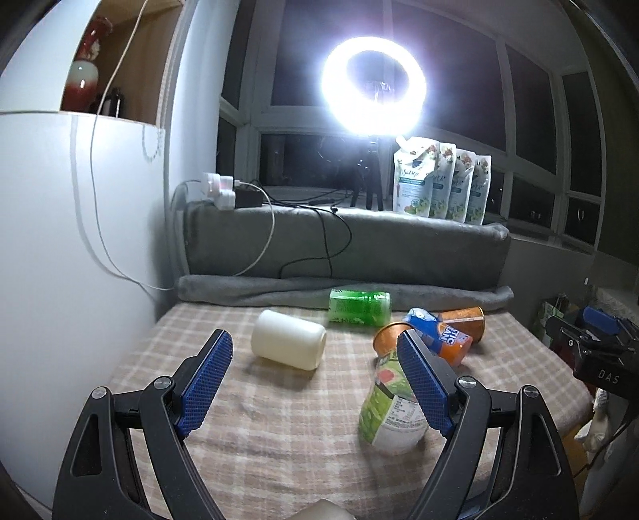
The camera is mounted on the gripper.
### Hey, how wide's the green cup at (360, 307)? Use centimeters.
6.5 cm

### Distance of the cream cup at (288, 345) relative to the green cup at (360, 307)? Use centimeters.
17.0 cm

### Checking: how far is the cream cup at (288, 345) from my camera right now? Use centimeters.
31.3 cm

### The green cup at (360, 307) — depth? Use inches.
17.0 in

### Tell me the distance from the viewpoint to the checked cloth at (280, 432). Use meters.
0.228 m

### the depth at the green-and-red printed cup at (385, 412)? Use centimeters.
19.0 cm

